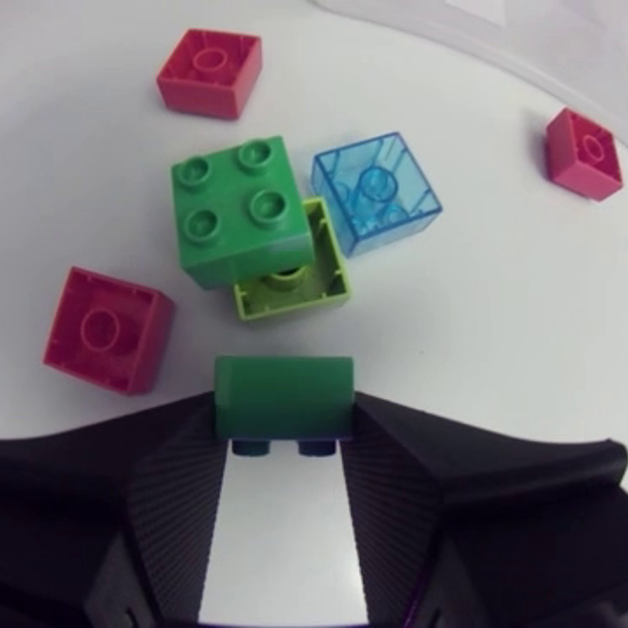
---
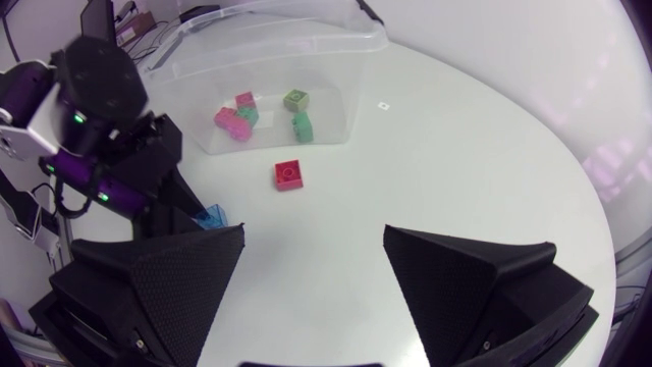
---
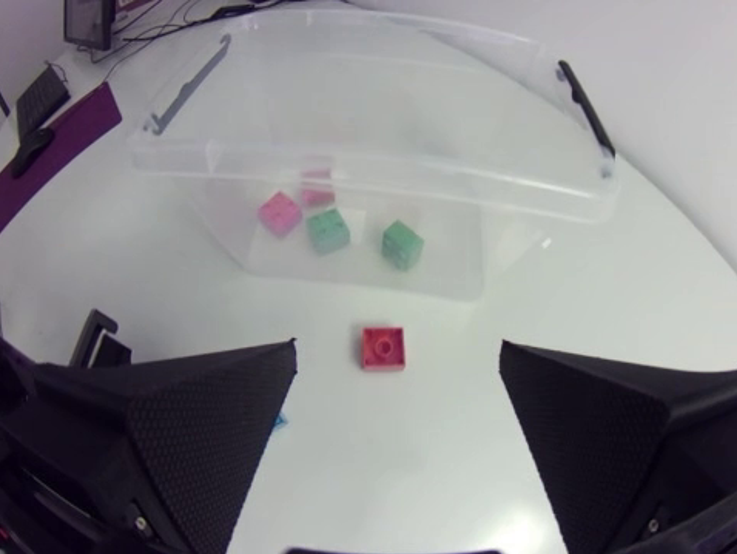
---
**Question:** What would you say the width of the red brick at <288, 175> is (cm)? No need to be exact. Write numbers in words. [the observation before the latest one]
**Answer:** three centimetres

